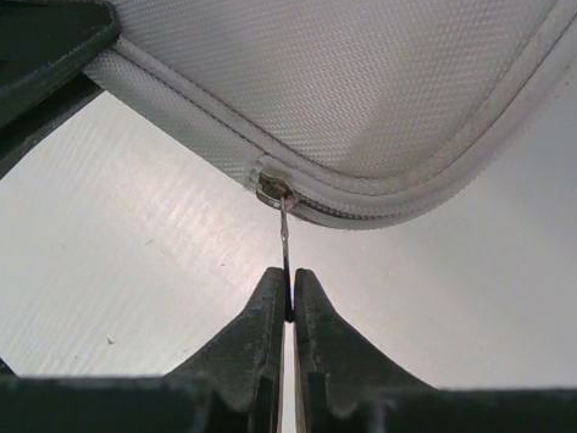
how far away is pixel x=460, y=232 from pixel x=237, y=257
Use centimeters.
Approximately 10.1 centimeters.

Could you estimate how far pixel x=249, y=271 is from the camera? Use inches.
Approximately 9.7 inches.

